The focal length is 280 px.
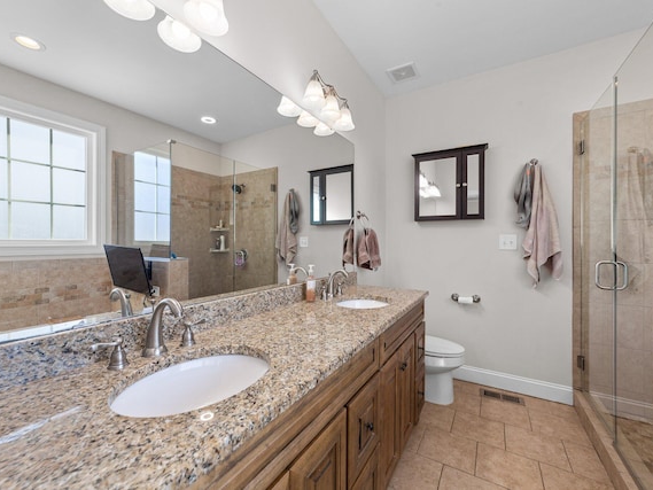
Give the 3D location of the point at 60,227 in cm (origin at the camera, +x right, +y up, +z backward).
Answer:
(-67, 4, -70)

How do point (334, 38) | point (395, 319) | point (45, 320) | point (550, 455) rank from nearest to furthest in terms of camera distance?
1. point (45, 320)
2. point (395, 319)
3. point (550, 455)
4. point (334, 38)

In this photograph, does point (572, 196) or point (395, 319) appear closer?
point (395, 319)

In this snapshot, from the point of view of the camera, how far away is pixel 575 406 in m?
2.05

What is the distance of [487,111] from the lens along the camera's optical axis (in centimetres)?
235

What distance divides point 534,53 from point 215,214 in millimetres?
2559

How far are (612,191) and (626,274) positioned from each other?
510 mm

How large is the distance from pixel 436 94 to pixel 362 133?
2.69 feet

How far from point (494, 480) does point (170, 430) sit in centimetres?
167

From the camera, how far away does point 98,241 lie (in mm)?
772

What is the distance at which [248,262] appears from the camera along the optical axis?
136cm

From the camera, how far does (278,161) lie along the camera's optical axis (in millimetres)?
1511

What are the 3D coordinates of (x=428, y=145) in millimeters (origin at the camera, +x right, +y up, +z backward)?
(903, 887, -2553)

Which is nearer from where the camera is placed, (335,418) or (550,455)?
(335,418)

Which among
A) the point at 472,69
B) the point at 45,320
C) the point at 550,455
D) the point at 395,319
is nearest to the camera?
the point at 45,320

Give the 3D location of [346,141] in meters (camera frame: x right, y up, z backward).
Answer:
(0.14, 0.76, -2.09)

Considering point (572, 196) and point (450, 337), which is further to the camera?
point (450, 337)

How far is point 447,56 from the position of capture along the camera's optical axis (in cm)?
218

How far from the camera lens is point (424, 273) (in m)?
2.58

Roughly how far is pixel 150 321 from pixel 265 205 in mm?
786

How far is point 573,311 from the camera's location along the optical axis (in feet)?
6.88

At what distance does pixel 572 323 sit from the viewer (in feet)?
6.90

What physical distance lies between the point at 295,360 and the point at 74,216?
69cm
